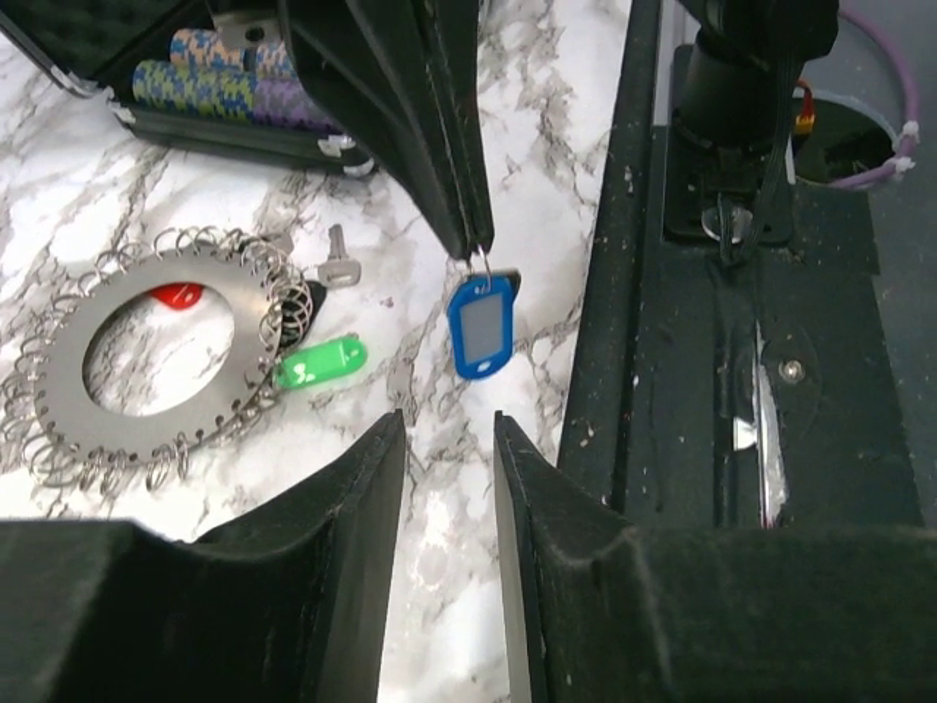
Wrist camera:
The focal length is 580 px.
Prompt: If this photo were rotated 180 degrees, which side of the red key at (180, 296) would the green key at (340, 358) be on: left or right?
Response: Left

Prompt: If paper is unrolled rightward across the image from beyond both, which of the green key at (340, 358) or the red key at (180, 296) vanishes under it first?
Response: The red key

